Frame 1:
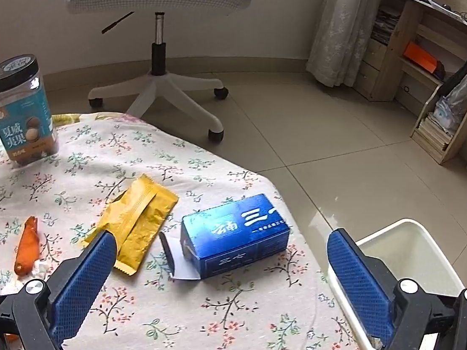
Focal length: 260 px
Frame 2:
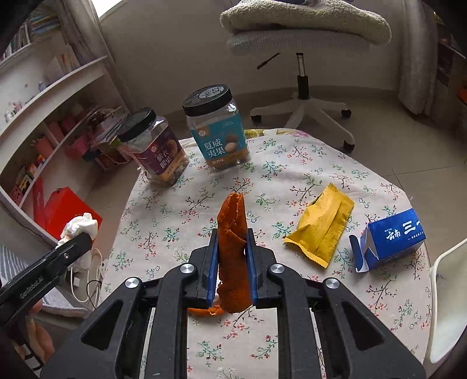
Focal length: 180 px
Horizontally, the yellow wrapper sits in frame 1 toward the left.
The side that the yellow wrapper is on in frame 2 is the right.
